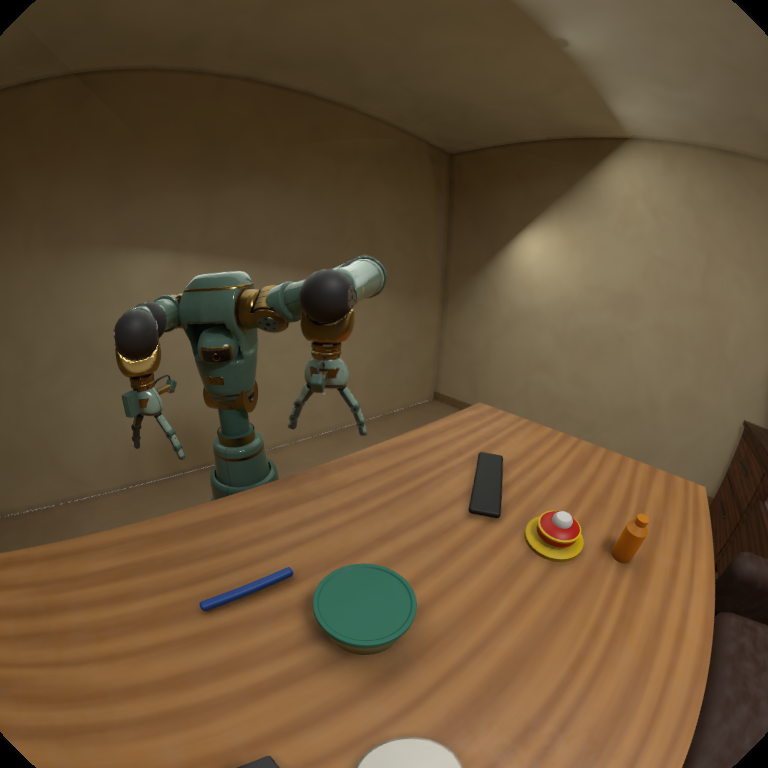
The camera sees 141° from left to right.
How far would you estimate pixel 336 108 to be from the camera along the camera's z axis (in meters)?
1.706

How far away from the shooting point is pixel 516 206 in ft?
7.462

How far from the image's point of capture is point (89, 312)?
1147 mm

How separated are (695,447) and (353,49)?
3.504m

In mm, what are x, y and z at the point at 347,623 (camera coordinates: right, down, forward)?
(-38, 247, 255)

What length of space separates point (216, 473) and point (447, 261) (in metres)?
2.845

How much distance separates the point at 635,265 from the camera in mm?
1663

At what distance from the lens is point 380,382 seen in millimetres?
2819

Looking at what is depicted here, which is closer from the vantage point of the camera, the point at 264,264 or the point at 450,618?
the point at 450,618

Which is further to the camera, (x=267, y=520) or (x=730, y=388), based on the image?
(x=730, y=388)

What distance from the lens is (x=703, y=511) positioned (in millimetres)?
405

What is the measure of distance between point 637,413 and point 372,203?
8.749 feet

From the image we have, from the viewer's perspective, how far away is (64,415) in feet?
3.726

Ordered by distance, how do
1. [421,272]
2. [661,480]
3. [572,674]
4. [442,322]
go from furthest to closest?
1. [442,322]
2. [421,272]
3. [661,480]
4. [572,674]

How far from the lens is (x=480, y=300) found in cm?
277.9

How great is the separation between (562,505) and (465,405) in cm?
265.0

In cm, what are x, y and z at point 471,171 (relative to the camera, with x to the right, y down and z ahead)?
(85.8, -208.4, 249.1)

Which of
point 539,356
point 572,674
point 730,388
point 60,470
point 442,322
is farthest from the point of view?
point 442,322

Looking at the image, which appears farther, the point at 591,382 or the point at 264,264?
the point at 591,382

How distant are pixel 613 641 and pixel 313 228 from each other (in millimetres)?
2381

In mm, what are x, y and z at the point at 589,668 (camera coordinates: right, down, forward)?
(243, 337, 199)

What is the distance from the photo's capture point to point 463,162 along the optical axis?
2.522 meters

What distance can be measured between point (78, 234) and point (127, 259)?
36.6 cm
